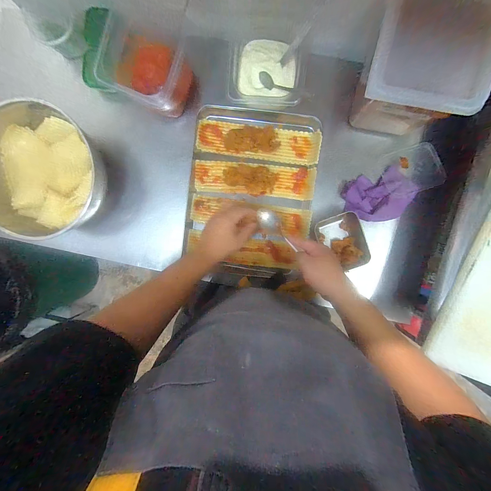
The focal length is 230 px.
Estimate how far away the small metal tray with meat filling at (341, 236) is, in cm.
57.0
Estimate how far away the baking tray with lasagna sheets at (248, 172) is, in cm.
58.1
